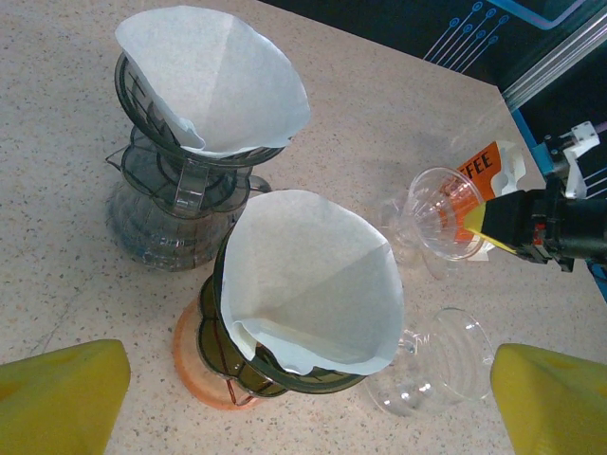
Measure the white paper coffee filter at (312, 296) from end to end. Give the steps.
Actual size ~ 9.2 cm
Endpoints: (312, 192), (312, 369)
Size in pixels = 369 - 192 = 177 px
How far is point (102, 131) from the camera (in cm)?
36.5
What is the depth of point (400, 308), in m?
0.20
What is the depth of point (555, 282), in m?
0.60
